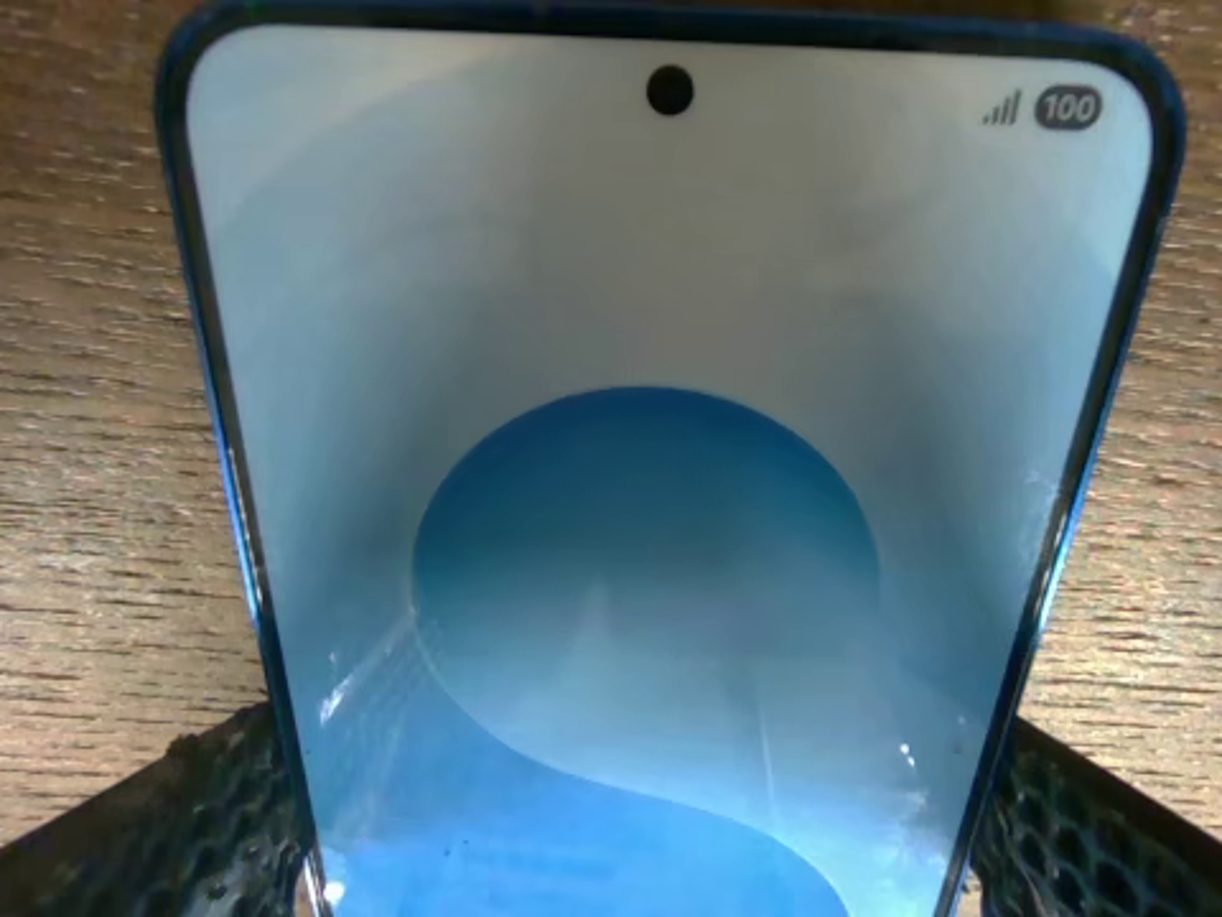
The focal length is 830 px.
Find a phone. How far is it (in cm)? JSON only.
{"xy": [665, 281], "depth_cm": 6.4}
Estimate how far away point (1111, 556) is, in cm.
8.7
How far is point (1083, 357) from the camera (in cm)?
6.7
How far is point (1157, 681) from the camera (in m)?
0.093
